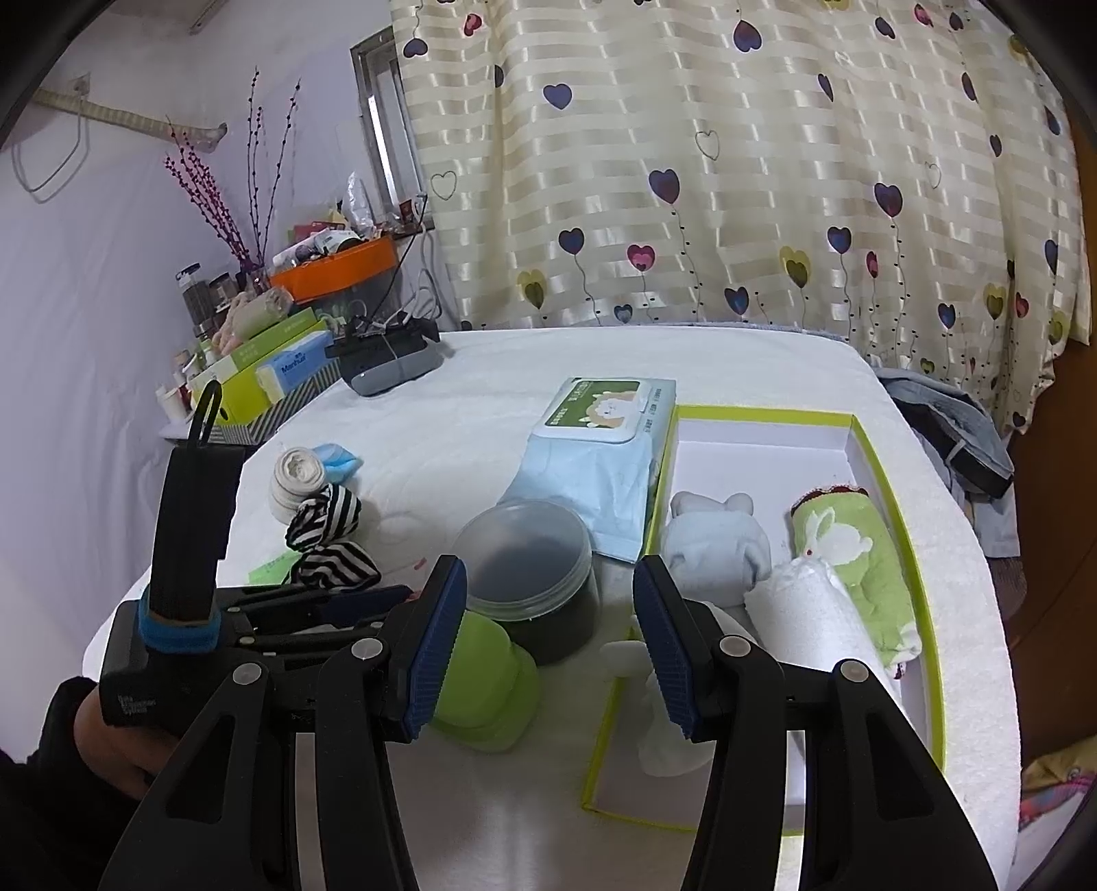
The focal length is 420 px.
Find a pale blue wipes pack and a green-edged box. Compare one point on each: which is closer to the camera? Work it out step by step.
Pale blue wipes pack: pixel (597, 466), depth ≈ 23.3 cm
Green-edged box: pixel (899, 521), depth ≈ 17.8 cm
Compare the depths: 17.8 < 23.3
Closer to the camera: green-edged box
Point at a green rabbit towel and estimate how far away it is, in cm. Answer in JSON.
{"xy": [858, 562], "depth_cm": 16.4}
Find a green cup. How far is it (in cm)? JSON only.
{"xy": [480, 678], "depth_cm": 14.3}
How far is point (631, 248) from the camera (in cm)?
65.3
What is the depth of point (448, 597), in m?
0.100
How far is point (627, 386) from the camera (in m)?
0.295
